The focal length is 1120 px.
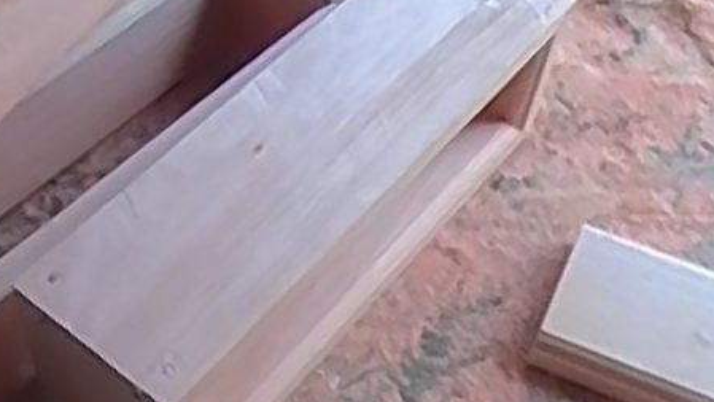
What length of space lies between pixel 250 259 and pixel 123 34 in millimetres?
233

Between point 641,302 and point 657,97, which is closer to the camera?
point 641,302

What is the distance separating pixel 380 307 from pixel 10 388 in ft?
0.799

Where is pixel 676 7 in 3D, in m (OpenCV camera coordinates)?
(0.267, -0.162, 0.957)

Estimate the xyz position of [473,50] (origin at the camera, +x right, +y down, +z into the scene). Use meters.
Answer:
(0.072, -0.095, 0.708)

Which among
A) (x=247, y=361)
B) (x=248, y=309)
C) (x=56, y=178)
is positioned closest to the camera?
(x=248, y=309)

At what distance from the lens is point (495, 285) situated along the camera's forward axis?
77.2 cm

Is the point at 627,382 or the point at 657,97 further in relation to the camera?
the point at 657,97

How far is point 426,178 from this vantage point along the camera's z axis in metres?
0.770

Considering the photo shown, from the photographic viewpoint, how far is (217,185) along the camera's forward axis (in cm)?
62.4

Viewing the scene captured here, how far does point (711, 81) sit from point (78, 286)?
55.7 cm

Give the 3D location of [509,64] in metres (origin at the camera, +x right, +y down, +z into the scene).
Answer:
(0.095, -0.085, 0.706)

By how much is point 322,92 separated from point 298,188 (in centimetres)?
7.5

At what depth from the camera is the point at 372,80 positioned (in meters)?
0.683

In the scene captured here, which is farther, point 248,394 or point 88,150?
point 88,150

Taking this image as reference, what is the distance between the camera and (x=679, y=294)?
0.733m

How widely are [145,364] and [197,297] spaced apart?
0.046 metres

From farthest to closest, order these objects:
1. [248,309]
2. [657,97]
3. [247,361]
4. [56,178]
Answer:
[657,97], [56,178], [247,361], [248,309]

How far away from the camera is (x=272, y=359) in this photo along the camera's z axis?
0.687m

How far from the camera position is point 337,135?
2.152 ft

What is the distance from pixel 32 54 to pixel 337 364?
10.78 inches

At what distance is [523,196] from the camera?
82.3cm

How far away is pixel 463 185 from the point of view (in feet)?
2.614
